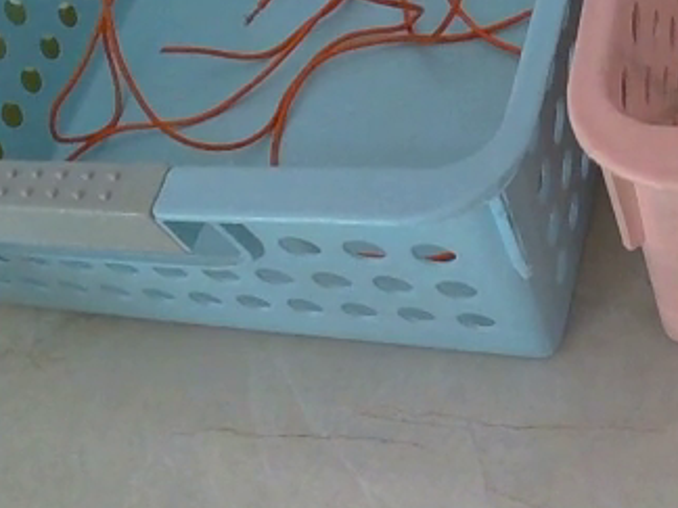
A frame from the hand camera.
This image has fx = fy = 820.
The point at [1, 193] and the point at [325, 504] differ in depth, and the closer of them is the point at [1, 193].
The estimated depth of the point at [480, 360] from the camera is 0.20 m.
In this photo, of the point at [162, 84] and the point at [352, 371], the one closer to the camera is the point at [352, 371].
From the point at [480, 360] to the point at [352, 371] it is 0.03 m.
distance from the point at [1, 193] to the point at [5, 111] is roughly 0.14 m
